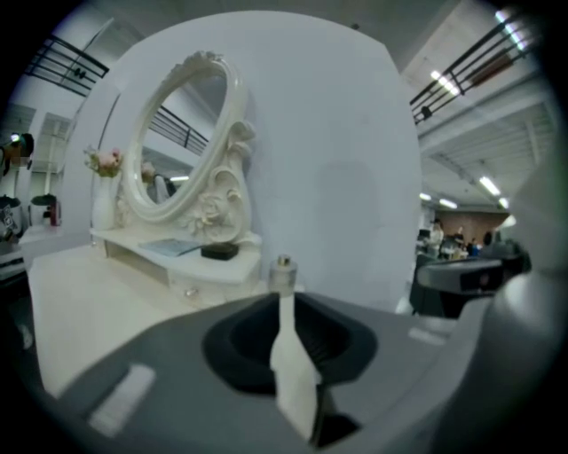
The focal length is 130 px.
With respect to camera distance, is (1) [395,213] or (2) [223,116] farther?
(1) [395,213]

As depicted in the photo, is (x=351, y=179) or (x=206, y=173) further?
(x=351, y=179)

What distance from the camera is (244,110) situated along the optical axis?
0.991 ft

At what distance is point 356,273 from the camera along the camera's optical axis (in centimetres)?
37.3

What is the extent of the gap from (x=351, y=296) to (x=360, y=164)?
0.414 meters

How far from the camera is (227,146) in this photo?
28.8 centimetres

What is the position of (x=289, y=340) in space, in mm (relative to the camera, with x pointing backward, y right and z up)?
(-179, 8, -185)

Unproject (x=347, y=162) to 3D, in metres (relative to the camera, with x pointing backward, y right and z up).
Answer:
(-0.344, 0.181, 0.187)

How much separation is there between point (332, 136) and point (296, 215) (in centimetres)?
26.0

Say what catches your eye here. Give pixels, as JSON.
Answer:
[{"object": "bottle", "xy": [282, 270]}]

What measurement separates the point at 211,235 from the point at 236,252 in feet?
0.286

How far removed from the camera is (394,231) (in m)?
0.357

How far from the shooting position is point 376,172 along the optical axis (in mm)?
343

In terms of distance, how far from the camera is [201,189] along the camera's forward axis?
0.304 metres

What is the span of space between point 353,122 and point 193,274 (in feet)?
1.859

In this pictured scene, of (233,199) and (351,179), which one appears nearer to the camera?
(233,199)

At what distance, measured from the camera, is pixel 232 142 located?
285 millimetres

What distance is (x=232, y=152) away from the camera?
293 mm
